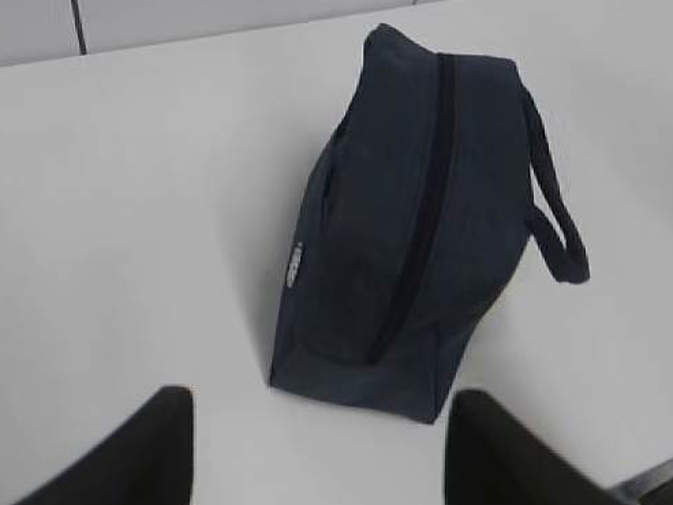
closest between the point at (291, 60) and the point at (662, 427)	The point at (662, 427).
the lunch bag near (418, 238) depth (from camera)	34.7 centimeters.
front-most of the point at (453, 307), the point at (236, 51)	The point at (453, 307).
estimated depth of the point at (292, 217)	55.9 centimeters.
